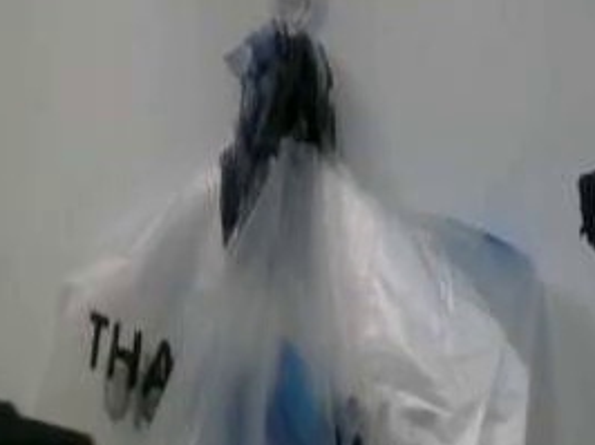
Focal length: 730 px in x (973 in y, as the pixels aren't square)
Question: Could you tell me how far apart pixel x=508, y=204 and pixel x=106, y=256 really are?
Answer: About 28 cm, straight-line.

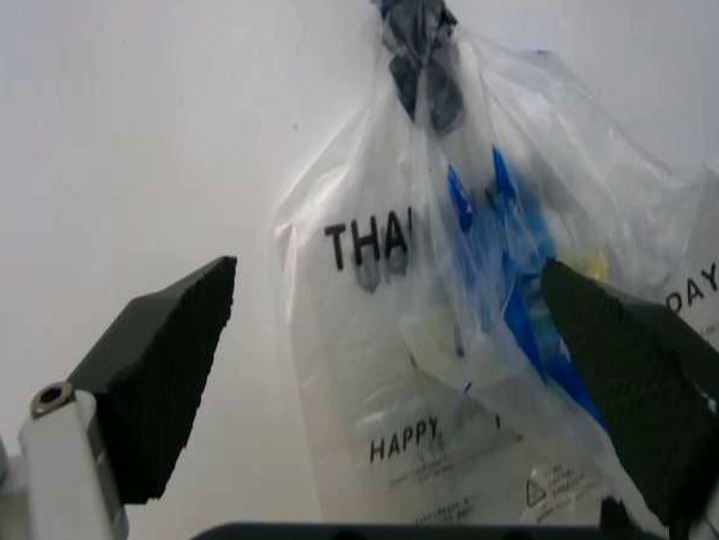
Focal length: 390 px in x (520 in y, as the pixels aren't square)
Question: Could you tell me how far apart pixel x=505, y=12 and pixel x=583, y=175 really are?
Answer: About 15 cm, straight-line.

